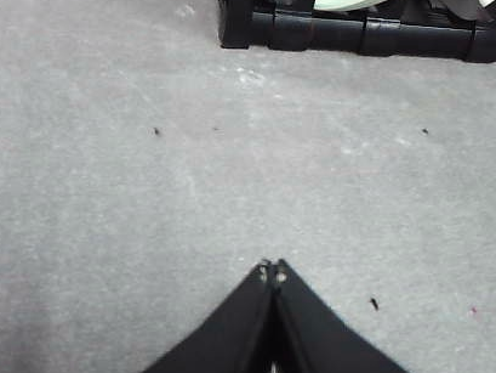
Before approaching the rack near (437,20), how far must I move horizontally and vertically to be lined up? Use inches. No need to be exact. Reply in plain English.
Answer:
To line the gripper up with the rack near (437,20), it should move 4 inches right and 1 inch up.
If we only count the gripper's forward direction, how far is the rack near (437,20) from the fingertips? Use inches. No need to be exact. Reply in plain English.
Answer:
Looking down the gripper's axis, the fingertips are behind the rack near (437,20) by 10 inches.
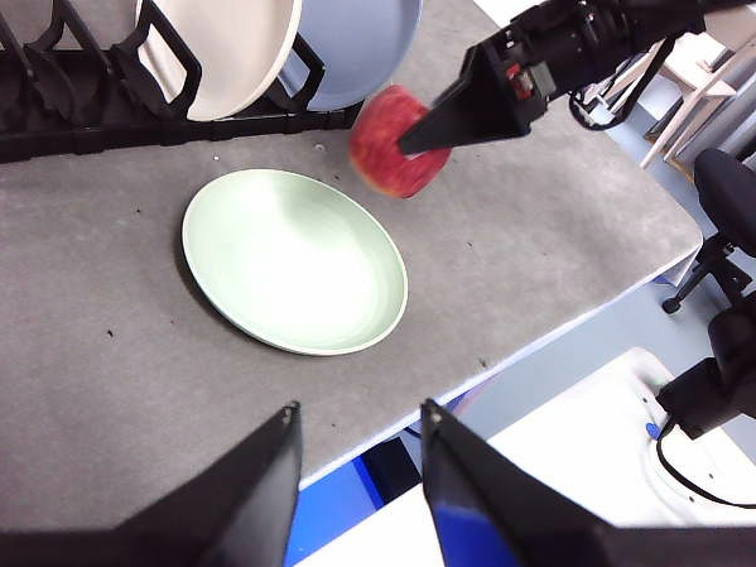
Before approaching the apple, how far must I move horizontally and vertically to be lined up? Use inches. No need to be exact. Reply in plain English.
Answer:
To line the gripper up with the apple, it should move 1 inch right and 0 inches up.
If we only count the gripper's forward direction, how far is the apple from the fingertips? Use inches. No need to be exact. Reply in plain English.
Answer:
Looking down the gripper's axis, the fingertips are behind the apple by 13 inches.
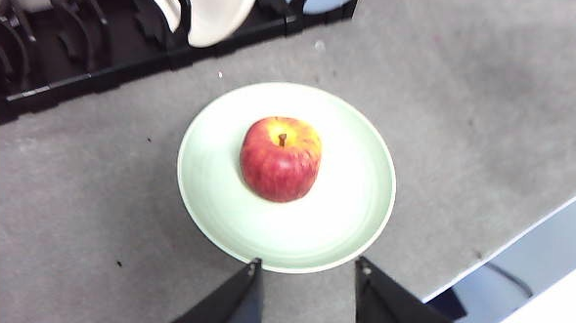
Before approaching the black plate rack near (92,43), how far must I move horizontally and vertically to be lined up? Use inches. No need to be exact. Reply in plain English.
Answer:
To line the gripper up with the black plate rack, it should move 8 inches left and 2 inches up.
If we only count the gripper's forward direction, how far is the red apple from the fingertips? Use inches. No need to be exact. Reply in plain English.
Answer:
Looking down the gripper's axis, the fingertips are behind the red apple by 9 inches.
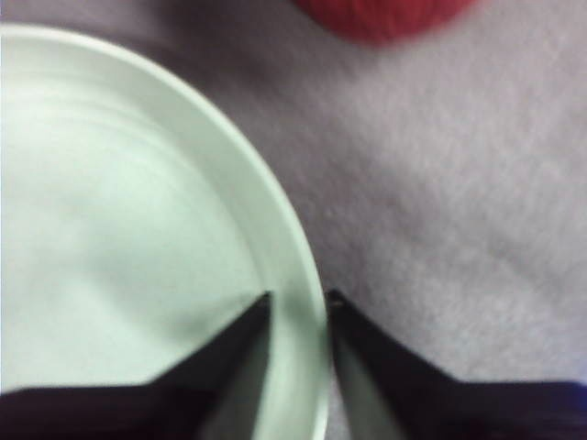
Before approaching the green plate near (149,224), how far must I move horizontally and vertically to be lined up? Use inches. No need to be exact. Reply in plain English.
Answer:
To line the gripper up with the green plate, it should move 2 inches left and 1 inch up.
